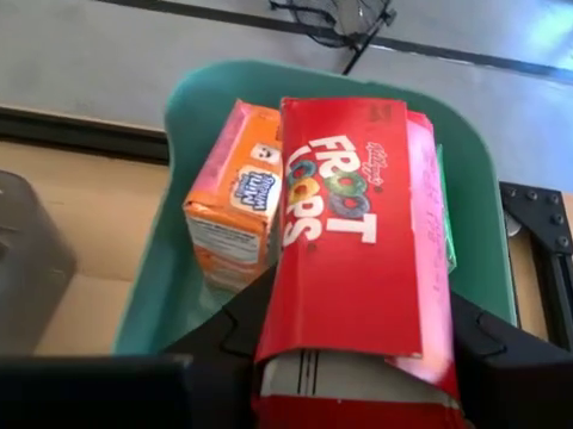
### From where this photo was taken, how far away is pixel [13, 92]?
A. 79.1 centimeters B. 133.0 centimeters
B

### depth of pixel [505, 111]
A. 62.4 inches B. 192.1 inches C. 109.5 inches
A

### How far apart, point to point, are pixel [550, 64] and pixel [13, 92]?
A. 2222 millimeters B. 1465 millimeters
A

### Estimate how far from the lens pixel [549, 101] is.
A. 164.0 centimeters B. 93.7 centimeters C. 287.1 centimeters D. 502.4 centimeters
A

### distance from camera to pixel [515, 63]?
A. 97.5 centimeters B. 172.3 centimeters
B

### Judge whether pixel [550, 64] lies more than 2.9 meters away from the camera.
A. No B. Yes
A

